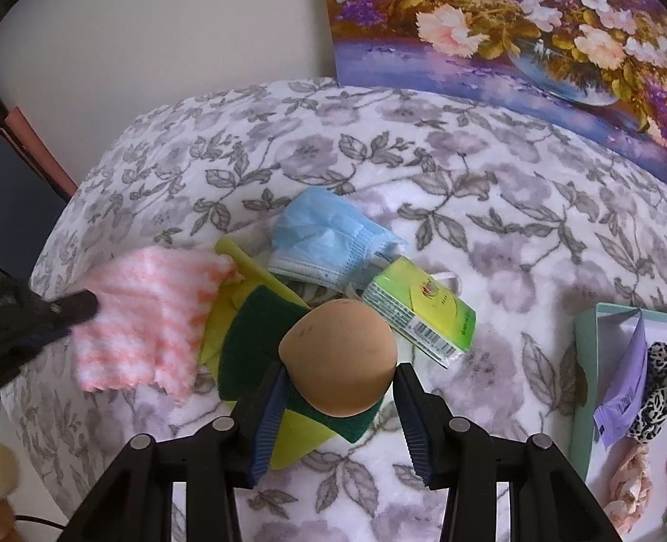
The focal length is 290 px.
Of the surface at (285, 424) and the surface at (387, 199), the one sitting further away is the surface at (387, 199).
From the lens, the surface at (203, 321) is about 183 millimetres away.
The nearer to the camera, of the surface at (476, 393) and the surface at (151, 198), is the surface at (476, 393).
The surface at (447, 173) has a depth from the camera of 223 millimetres.
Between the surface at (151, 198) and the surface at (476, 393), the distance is 394 millimetres.
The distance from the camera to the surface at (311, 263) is 198 millimetres.
